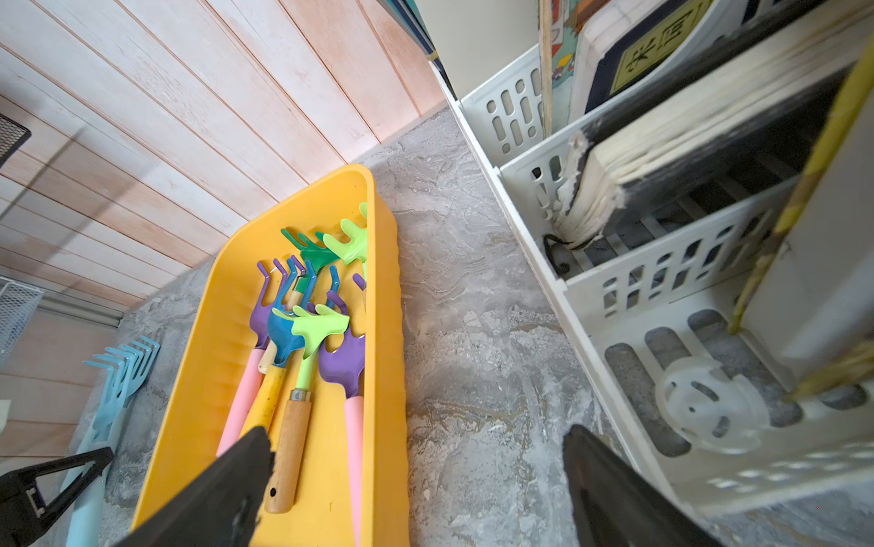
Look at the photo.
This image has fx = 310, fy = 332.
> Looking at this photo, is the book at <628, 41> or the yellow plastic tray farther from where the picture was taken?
The yellow plastic tray is deeper.
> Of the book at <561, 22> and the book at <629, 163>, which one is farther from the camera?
The book at <561, 22> is farther.
